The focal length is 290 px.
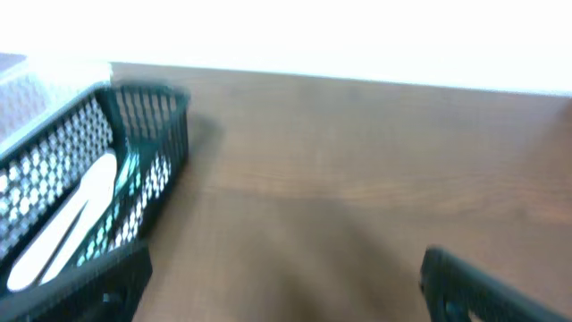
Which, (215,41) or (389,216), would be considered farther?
(215,41)

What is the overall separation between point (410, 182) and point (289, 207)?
16.7 cm

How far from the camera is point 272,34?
22.11 inches

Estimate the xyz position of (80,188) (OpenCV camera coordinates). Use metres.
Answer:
(-0.233, 0.033, 0.331)

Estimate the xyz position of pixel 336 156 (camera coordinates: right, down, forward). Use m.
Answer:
(0.075, -0.004, 0.412)

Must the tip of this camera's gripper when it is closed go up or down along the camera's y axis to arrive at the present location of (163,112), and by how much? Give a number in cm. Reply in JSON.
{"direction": "up", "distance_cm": 9.7}

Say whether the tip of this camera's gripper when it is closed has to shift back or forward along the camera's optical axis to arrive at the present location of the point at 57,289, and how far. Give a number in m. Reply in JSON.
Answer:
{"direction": "back", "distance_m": 0.031}

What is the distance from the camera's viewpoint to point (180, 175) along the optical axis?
37.1 centimetres

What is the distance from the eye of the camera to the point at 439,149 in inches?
17.14

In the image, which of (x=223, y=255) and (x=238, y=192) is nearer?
(x=223, y=255)

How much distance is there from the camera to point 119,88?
0.368 meters

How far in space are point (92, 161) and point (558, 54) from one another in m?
0.810

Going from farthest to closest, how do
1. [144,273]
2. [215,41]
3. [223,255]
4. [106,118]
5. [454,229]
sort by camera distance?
1. [215,41]
2. [106,118]
3. [454,229]
4. [223,255]
5. [144,273]

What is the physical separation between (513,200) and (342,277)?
256mm

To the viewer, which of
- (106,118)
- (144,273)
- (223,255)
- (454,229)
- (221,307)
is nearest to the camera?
(144,273)

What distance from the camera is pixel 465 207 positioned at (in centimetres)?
35.2

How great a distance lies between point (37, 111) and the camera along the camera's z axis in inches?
15.40

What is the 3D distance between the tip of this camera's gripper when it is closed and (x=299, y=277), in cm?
20.0

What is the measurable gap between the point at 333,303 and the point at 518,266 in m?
0.201

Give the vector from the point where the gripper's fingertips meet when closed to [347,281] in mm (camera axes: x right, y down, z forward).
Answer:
(61, 82, 182)

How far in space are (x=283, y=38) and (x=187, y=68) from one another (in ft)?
0.689

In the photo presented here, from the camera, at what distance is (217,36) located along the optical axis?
0.571 metres

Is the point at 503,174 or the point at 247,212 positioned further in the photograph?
the point at 503,174

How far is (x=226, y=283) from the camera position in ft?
0.884

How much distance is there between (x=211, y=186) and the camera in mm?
360

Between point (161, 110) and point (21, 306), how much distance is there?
351mm

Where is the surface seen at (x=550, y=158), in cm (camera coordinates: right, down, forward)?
(40.0, -0.1, 43.0)
